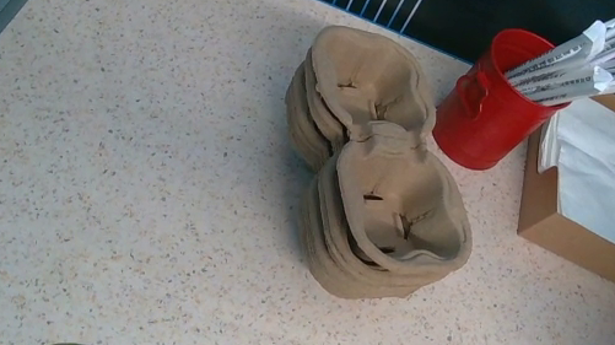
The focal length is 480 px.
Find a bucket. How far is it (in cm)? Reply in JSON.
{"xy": [485, 116], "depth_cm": 45.1}
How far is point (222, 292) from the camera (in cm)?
37.6
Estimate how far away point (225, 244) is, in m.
0.394
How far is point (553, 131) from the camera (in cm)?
52.1
